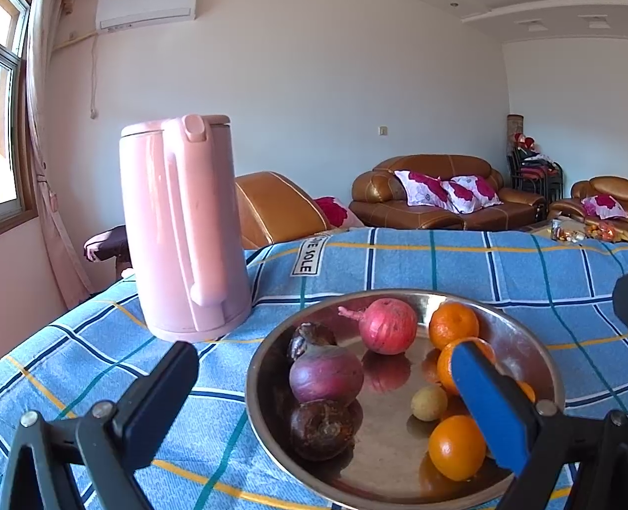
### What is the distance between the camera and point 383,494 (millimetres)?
Approximately 133 millimetres.

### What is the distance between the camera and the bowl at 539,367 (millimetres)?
Approximately 177 millimetres.

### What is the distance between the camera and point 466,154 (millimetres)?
Approximately 3270 millimetres.

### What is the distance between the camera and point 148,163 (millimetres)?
Approximately 236 millimetres.

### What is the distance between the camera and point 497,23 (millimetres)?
Approximately 2599 millimetres.

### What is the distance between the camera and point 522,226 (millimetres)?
Approximately 2530 millimetres.

